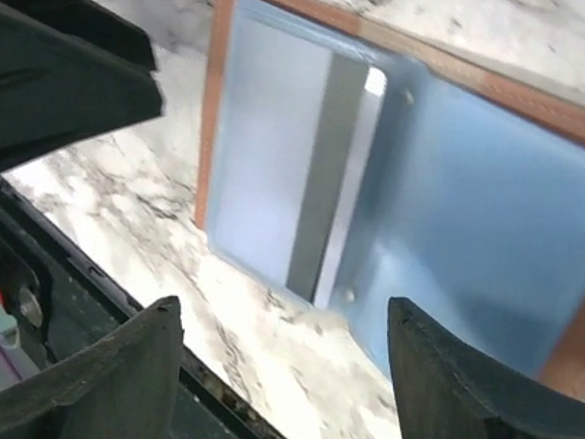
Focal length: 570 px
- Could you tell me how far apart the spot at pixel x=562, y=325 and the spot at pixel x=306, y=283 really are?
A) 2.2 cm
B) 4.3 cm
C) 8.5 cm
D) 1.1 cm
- C) 8.5 cm
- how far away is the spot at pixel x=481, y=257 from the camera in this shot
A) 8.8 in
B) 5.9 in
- B) 5.9 in
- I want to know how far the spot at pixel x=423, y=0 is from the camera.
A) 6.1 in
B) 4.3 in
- A) 6.1 in
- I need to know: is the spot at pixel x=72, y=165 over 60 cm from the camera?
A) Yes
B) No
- B) No
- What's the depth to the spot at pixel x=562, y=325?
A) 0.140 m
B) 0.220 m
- A) 0.140 m
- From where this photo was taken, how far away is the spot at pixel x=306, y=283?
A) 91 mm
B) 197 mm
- B) 197 mm
